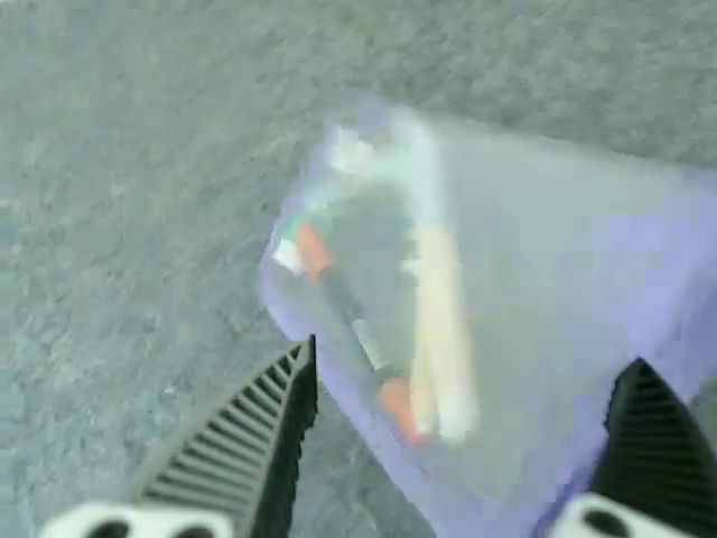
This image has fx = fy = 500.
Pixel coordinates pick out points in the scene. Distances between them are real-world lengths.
> Calculate the distance from point (44, 139) to point (24, 361). Round it. Reply in plain English.
~14 cm
> How far apart, point to point, are point (261, 49) and point (222, 116)? Round it. Reply in plain English.
Somewhere around 5 cm.
> What's the camera's distance to point (24, 361)? Round it. Reply in plain English.
I'd say 29 cm.
> Depth estimate for point (220, 17), please. Round it. Reply in plain English.
Estimated at 34 cm.
> Measure the straight-line distance from point (220, 17) to point (517, 122). Round it. Reply in plain English.
21 cm or so.
> Give me the depth of point (44, 139). Round it. Reply in plain English.
32 cm, roughly.
> In this picture, how far from the camera is point (517, 122)? Round it. Reply in plain English.
It's about 34 cm away.
> Is point (222, 116) at less than 50 cm from the camera? Answer yes or no.
yes
